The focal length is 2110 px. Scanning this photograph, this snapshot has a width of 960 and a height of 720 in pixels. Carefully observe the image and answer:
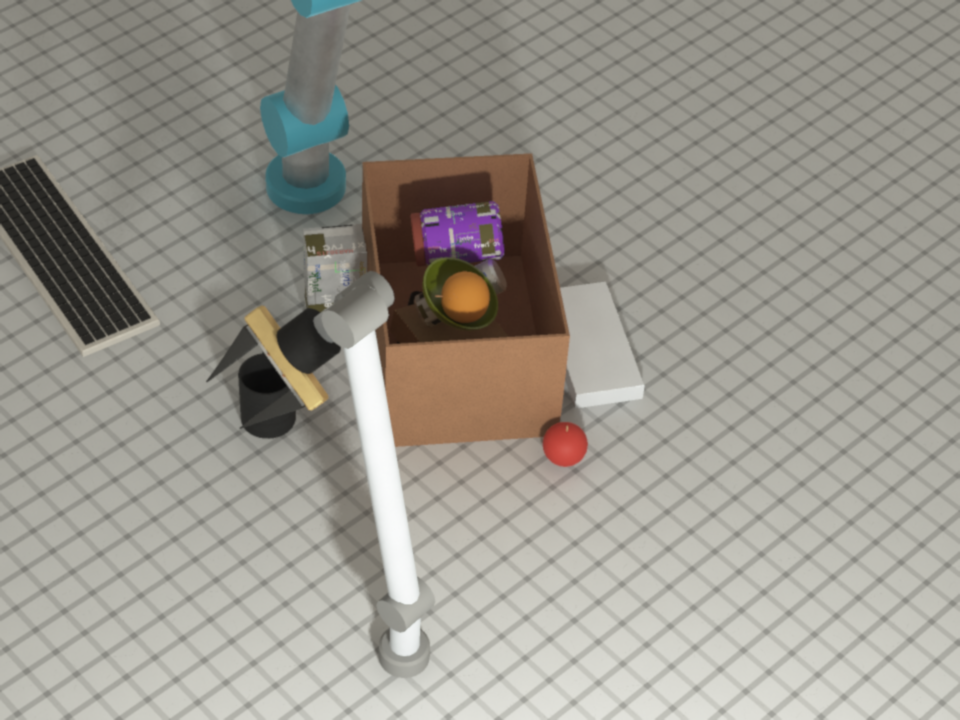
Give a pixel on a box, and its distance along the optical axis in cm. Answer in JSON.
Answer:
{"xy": [598, 349], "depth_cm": 320.7}

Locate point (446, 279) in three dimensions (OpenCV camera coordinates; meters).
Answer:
(-0.049, -0.119, 3.105)

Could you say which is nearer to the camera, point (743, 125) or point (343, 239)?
point (343, 239)

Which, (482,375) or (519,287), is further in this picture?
(519,287)

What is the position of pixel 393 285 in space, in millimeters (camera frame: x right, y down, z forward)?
(-136, -117, 3317)

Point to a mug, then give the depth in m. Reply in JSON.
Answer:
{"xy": [260, 394], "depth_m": 3.027}

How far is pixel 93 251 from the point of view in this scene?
3317 millimetres

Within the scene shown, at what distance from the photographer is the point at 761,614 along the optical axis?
9.612ft

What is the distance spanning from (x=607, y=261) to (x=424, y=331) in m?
0.376

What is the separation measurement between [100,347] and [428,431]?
1.730 feet

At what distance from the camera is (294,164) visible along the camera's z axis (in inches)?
132.79

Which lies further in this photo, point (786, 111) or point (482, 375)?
point (786, 111)

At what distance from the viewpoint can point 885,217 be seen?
11.407 ft

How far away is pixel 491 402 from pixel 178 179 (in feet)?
2.446

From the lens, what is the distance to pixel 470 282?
3027 mm

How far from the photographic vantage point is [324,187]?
3.412m

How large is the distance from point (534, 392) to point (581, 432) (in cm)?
9.2

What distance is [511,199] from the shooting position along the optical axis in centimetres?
327.8

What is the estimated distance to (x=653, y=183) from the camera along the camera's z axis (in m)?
3.506
